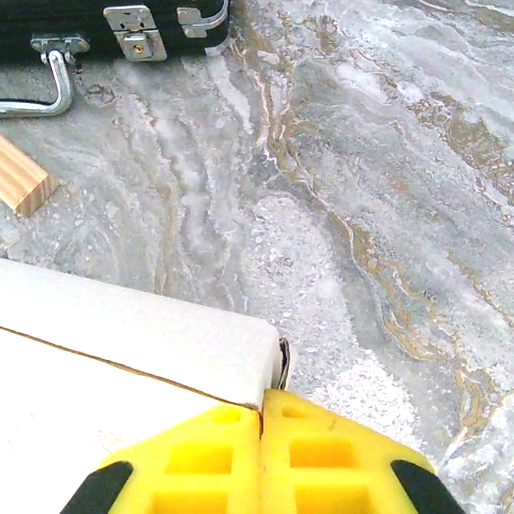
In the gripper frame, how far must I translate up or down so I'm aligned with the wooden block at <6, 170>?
1.2cm up

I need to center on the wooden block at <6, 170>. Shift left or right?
left

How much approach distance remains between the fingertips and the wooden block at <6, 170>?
18.1cm

